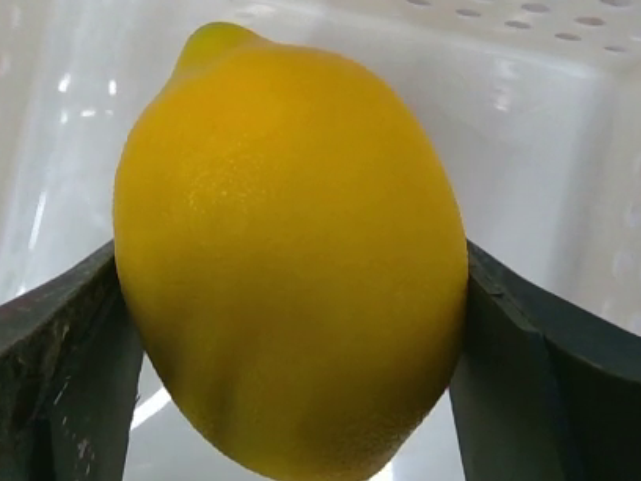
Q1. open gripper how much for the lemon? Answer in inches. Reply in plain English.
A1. roughly 2.5 inches

